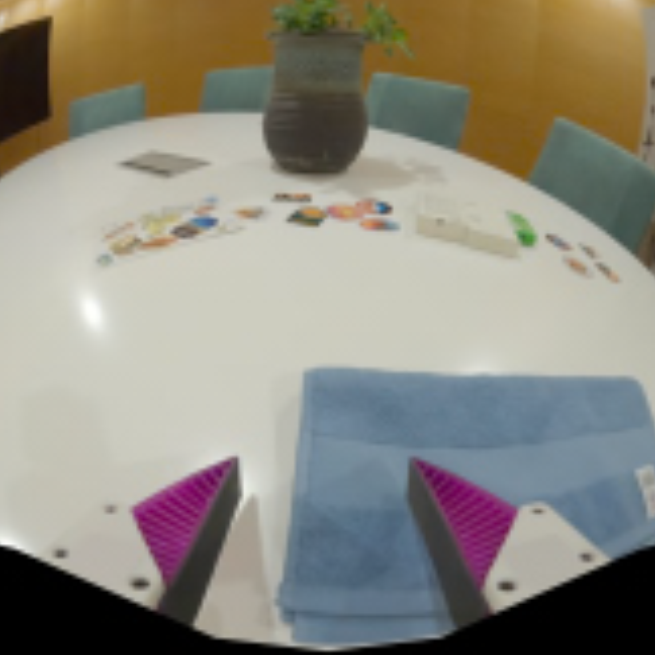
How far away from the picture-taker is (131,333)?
29.4 cm

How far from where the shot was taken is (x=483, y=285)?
0.39 meters

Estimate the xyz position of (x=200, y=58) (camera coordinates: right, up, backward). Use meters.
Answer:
(-1.139, 2.408, -2.303)

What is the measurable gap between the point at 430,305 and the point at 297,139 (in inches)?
15.78

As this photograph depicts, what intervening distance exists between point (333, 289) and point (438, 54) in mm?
2618

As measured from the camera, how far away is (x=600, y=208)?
0.85m

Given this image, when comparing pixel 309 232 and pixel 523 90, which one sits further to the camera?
pixel 523 90

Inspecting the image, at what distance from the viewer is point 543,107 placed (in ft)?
5.53

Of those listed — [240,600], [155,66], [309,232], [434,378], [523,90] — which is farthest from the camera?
[155,66]

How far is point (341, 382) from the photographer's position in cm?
23.8

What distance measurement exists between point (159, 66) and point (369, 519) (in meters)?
3.67

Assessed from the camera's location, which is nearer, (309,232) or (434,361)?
(434,361)

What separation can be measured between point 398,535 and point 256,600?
0.289 ft

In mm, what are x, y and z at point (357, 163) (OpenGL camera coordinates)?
(66, 355, -710)

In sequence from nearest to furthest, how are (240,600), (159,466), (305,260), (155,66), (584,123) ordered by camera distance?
(240,600) → (159,466) → (305,260) → (584,123) → (155,66)

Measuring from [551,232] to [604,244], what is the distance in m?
0.17

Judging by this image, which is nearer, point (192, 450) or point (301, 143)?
point (192, 450)

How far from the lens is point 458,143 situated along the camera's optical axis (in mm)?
1239

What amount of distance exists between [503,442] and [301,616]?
6.70 inches

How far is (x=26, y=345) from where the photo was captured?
0.27 meters

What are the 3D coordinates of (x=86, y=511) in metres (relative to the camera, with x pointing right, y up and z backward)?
(-0.161, -0.122, -0.169)

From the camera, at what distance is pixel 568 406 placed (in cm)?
23.2

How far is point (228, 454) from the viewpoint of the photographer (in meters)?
0.22
